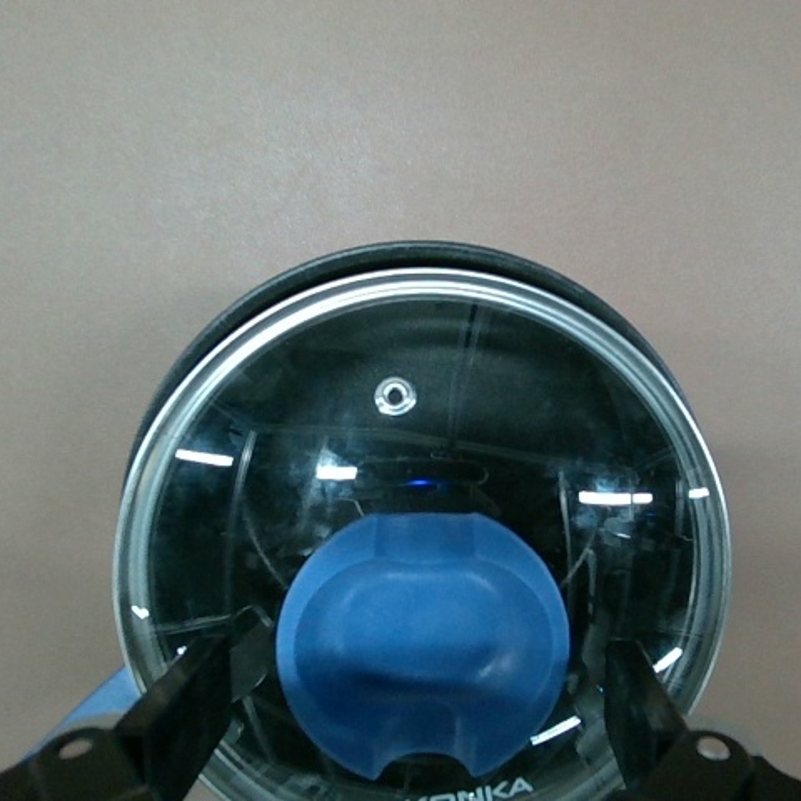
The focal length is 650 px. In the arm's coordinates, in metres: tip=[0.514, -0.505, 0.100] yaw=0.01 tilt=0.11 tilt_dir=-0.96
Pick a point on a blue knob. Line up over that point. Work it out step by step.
Blue knob: at (423, 619)
Spot straight below the gripper: (420, 652)
Gap right in the picture ≈ 0.001 m
Gap up in the picture ≈ 0.023 m
Picture right, in the arm's axes = (cos(yaw), sin(yaw)) = (cos(0.01), sin(0.01)) = (1.000, 0.010)
Picture up, in the arm's axes = (-sin(yaw), cos(yaw)) = (-0.010, 1.000)
Move = gap right · picture right + gap up · picture up = 0.001 · (1.000, 0.010) + 0.023 · (-0.010, 1.000) = (0.001, 0.023) m
New position = tip + move = (0.514, -0.505) + (0.001, 0.023) = (0.515, -0.482) m
Distance to move = √(0.001² + 0.023²) = 0.023 m
Already lined up (within 0.02 m)? 0.023 ≥ 0.02, so no
